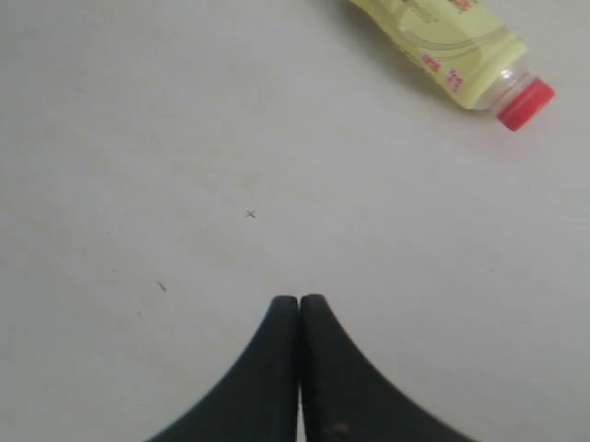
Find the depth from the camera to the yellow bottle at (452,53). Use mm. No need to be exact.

346

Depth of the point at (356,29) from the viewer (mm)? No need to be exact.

419

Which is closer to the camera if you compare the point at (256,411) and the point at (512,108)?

point at (256,411)

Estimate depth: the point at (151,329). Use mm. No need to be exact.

412

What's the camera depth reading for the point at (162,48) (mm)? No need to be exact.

446

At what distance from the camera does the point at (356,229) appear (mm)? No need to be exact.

395

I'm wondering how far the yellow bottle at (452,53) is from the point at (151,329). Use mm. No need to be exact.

343

